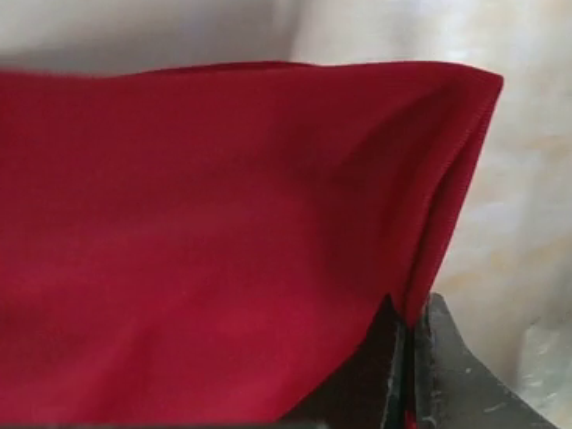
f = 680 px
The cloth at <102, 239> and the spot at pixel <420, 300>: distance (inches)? Straight line: 3.0in.
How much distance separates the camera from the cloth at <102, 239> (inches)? 6.5in.
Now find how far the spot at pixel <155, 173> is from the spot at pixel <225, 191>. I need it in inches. 0.6in or so.
